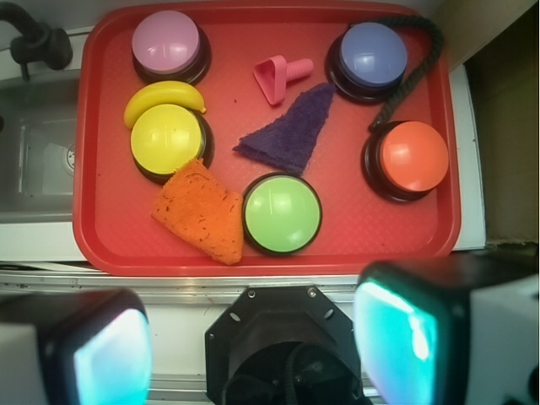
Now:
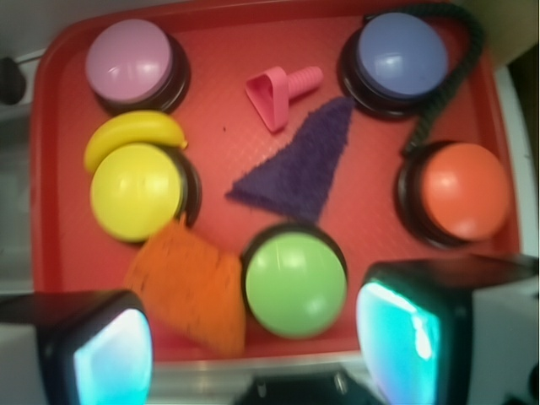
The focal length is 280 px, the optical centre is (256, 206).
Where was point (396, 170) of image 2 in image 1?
[365, 141]
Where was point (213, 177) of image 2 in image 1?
[223, 137]
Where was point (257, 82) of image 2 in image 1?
[263, 67]
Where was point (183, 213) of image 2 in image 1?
[201, 158]
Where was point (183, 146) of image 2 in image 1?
[203, 111]
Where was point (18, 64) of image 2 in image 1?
[68, 36]
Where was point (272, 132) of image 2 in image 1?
[272, 106]
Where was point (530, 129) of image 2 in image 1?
[479, 119]
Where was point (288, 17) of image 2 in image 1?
[290, 19]
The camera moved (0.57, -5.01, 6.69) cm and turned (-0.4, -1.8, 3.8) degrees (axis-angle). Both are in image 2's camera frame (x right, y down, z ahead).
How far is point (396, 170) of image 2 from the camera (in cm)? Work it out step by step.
Same point in image 1: (365, 141)
Lens distortion: small
Corrected for the turn = (365, 141) rotated by (0.4, 1.8, -3.8) degrees = (371, 131)
Disparity in y = 131 - 170 = -39 px
Pixels from centre = 131 - 206 = -75 px
Depth = (focal length × move down - pixels from centre × move ahead) / disparity = (280 × (-5.01) - (-75) × 6.69) / (-39) = (-1402.8 - (-501.75)) / (-39) = -901.05 / (-39) = 23.1 cm
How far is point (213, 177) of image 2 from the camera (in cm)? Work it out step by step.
Same point in image 1: (223, 137)
Lens distortion: small
Corrected for the turn = (223, 137) rotated by (0.4, 1.8, -3.8) degrees = (227, 137)
Disparity in y = 137 - 177 = -40 px
Pixels from centre = 137 - 206 = -69 px
Depth = (focal length × move down - pixels from centre × move ahead) / disparity = (280 × (-5.01) - (-69) × 6.69) / (-40) = (-1402.8 - (-461.61)) / (-40) = -941.19 / (-40) = 23.5 cm
